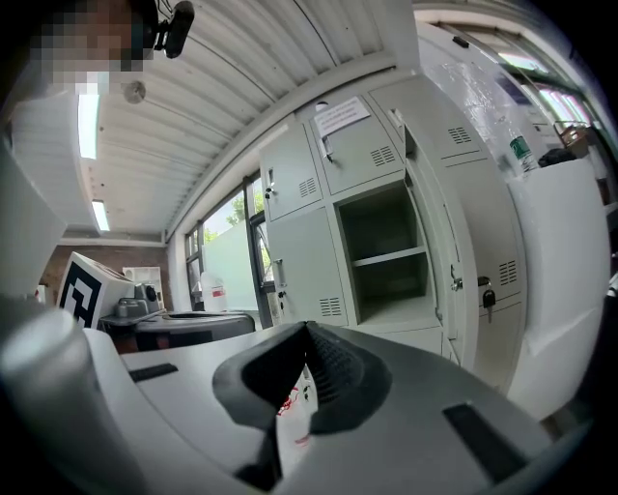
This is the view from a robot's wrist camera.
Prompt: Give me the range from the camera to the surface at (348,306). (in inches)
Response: The camera is 17.4 inches from the surface at (348,306).

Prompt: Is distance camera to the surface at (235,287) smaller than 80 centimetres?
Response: No

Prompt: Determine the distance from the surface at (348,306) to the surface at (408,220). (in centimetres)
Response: Estimated: 47.5 centimetres.

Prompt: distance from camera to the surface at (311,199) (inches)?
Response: Around 20.8 inches.

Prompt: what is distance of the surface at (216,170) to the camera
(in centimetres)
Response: About 164.7 centimetres.

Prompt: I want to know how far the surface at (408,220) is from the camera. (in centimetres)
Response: It's about 58.3 centimetres away.

